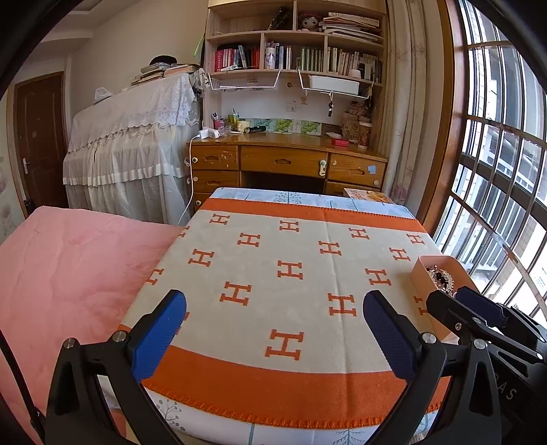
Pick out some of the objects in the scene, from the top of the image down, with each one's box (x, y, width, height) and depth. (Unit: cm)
- white wire basket: [208, 69, 73, 23], 114.0 cm
- white lace cover: [68, 74, 131, 78], 105.8 cm
- wooden desk: [191, 132, 196, 78], 111.8 cm
- pink box: [411, 255, 67, 86], 31.2 cm

